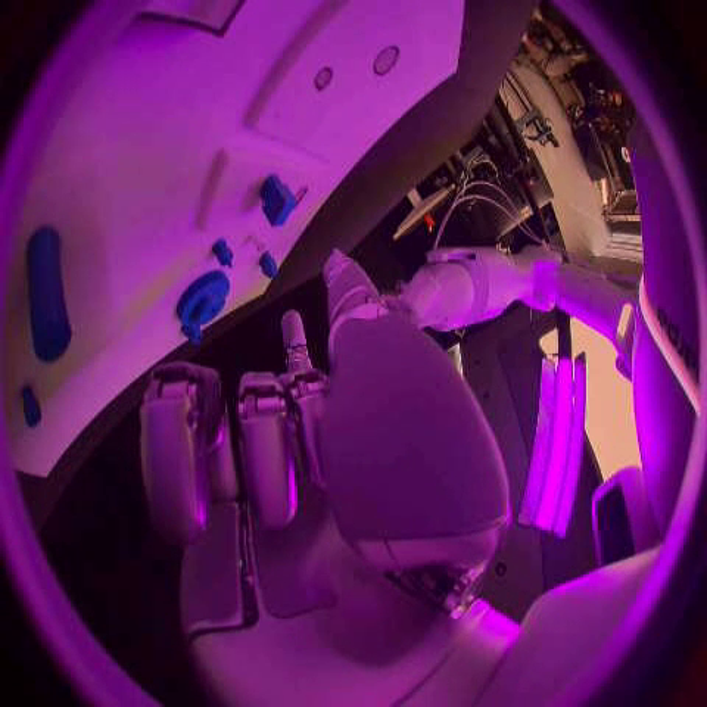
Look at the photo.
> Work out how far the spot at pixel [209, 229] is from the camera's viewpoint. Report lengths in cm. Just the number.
12.3
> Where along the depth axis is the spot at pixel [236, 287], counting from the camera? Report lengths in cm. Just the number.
24.9
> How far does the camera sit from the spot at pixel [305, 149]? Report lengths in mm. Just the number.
126
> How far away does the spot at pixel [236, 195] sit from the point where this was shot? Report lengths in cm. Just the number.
11.5
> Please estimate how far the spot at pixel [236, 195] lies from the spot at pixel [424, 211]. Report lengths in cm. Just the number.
156.5
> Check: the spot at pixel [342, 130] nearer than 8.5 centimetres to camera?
Nope
